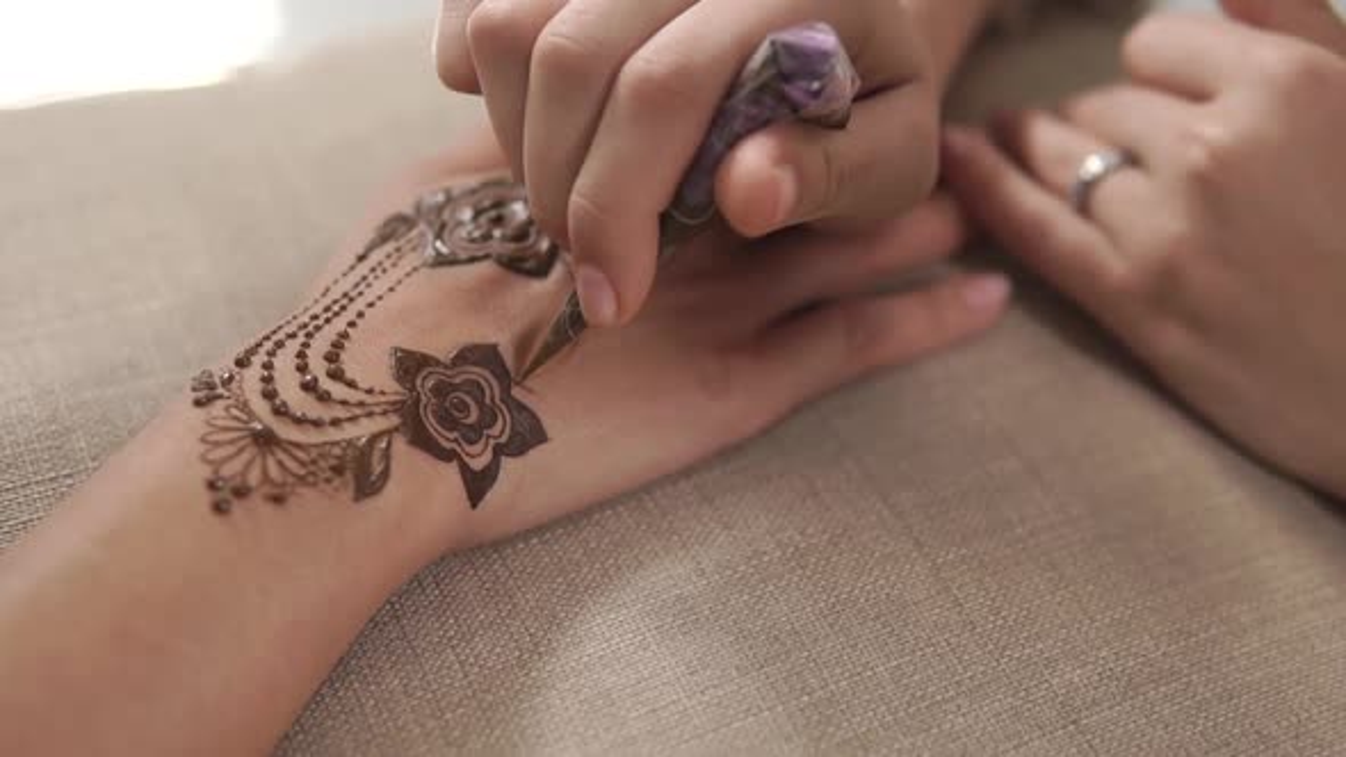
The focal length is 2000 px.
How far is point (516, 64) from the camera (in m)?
0.448
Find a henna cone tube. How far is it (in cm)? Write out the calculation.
Location: (744, 110)
Endpoints: (521, 379), (836, 33)
Size in the image = √((836 - 521)² + (379 - 33)²) = 468 px
True size ≈ 10.0 cm
Depth = focal length · true size / size in the image = 2000 · 10.0 / 468 = 42.7 cm
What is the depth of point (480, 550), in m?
0.451
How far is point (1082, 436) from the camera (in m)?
0.496
